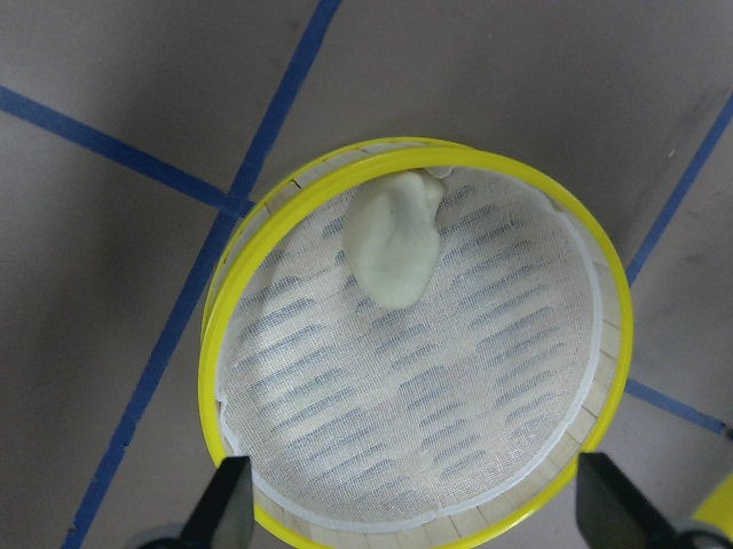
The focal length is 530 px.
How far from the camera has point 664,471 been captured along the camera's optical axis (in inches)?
15.94

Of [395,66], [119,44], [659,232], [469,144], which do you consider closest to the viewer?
[119,44]

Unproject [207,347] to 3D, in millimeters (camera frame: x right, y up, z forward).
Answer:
(-69, -31, 224)

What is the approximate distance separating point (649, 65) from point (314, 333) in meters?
0.247

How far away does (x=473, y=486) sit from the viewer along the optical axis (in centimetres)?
31.9

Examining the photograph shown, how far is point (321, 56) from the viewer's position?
0.863ft

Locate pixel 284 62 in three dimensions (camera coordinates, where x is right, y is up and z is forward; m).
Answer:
(-0.043, 0.104, 0.260)

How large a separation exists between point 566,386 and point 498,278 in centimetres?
8.1

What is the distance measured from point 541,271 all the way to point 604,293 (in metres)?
0.034

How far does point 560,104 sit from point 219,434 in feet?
0.827

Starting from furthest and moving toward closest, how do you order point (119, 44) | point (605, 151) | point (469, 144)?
point (605, 151) → point (469, 144) → point (119, 44)

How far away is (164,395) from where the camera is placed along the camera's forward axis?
0.291 metres

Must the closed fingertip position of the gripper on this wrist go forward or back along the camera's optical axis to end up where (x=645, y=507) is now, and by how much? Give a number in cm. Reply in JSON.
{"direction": "back", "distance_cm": 4.5}

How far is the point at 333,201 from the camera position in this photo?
9.90 inches

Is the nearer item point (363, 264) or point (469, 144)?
point (363, 264)

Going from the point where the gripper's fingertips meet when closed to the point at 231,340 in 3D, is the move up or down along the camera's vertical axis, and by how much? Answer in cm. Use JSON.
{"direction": "up", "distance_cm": 2.6}

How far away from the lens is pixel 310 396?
0.922 ft

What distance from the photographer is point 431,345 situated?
294 millimetres

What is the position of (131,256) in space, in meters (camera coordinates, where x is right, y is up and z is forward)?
(-0.121, 0.008, 0.267)

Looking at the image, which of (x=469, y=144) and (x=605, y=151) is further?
(x=605, y=151)

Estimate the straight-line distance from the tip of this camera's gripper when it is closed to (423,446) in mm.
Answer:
156

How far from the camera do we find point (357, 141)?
0.279 meters

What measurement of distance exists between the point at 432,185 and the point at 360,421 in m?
0.135

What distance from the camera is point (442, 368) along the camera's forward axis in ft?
0.982

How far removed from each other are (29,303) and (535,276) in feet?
0.864

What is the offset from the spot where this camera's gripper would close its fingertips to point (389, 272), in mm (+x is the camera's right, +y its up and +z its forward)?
(-2, 59, 111)

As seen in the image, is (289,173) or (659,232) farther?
(659,232)
